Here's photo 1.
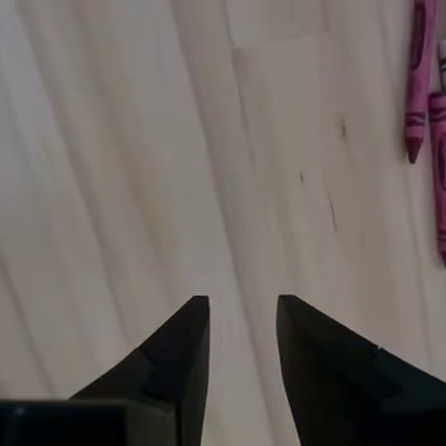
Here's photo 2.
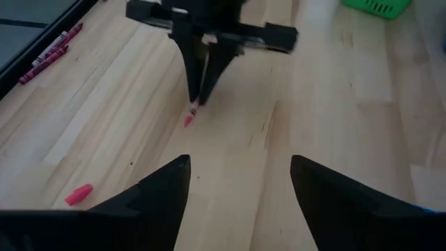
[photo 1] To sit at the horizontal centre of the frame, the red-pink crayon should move left.
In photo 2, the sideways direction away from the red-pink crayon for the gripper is right.
